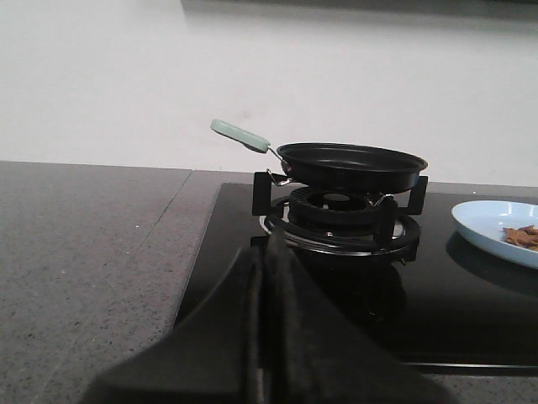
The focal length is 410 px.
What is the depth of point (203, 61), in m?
0.70
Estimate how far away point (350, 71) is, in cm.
70.5
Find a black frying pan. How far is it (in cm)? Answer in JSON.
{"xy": [382, 172], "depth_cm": 39.2}
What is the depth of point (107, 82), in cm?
70.1
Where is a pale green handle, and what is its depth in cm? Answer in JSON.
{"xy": [250, 140], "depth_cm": 40.5}
